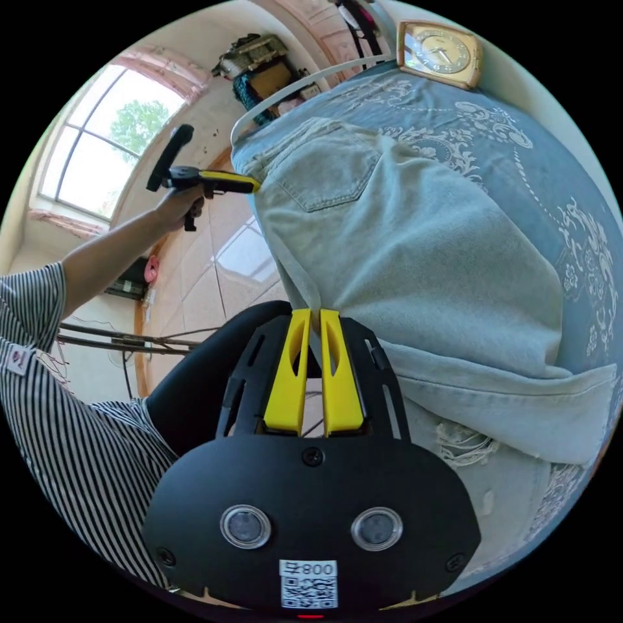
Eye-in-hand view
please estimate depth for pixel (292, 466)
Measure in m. 0.042m.
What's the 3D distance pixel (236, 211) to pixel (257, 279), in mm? 843mm.
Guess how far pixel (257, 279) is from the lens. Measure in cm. 111.9cm.
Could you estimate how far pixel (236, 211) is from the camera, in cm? 140.0cm.
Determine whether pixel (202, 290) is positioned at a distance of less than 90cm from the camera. Nope.
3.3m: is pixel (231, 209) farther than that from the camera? Nope.
